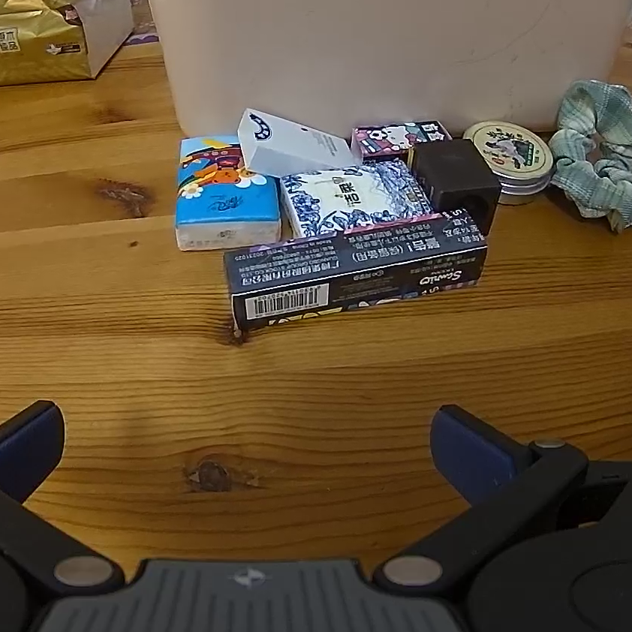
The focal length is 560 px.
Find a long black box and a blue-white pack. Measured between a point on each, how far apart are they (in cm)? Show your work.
Long black box: pixel (354, 272), depth ≈ 22.0 cm
Blue-white pack: pixel (347, 197), depth ≈ 25.0 cm
Gap in the image plane ≈ 3.4 cm
Depth gap = 25.0 - 22.0 = 3.0 cm
Total distance = sqrt(gap in the image plane^2 + depth gap^2) = sqrt(3.4^2 + 3.0^2) = 4.5 cm
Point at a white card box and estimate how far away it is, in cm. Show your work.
Location: (294, 141)
Opposite edges: (237, 135), (344, 168)
Span in pixels = sqrt((344 - 237)^2 + (168 - 135)^2) = 112 px
Real span ≈ 5.5 cm
Distance = focal length * real span / span in pixels = 560 * 5.5 / 112 = 27.5 cm
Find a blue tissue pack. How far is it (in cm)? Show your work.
Location: (223, 197)
Opposite edges: (176, 195), (277, 189)
Span in pixels = sqrt((277 - 176)^2 + (195 - 189)^2) = 101 px
Real span ≈ 4.7 cm
Distance = focal length * real span / span in pixels = 560 * 4.7 / 101 = 26.1 cm
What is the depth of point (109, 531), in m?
0.18
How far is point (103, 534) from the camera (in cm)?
17.7
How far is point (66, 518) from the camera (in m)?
0.18
